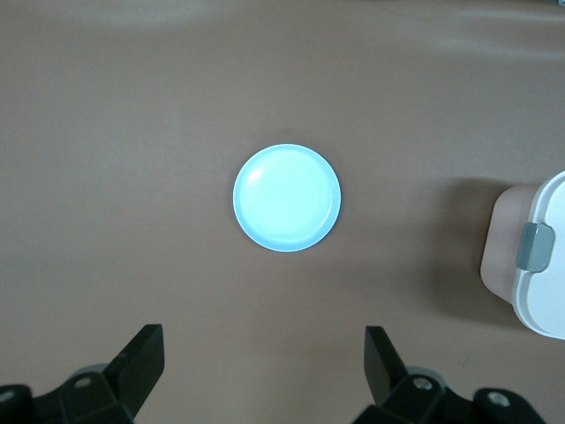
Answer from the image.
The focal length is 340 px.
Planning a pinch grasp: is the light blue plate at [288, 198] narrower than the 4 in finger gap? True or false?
false

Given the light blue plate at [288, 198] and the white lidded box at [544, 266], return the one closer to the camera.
white lidded box

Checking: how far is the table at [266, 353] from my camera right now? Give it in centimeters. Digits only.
63.1

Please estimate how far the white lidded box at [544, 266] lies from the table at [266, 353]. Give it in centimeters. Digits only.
46.1

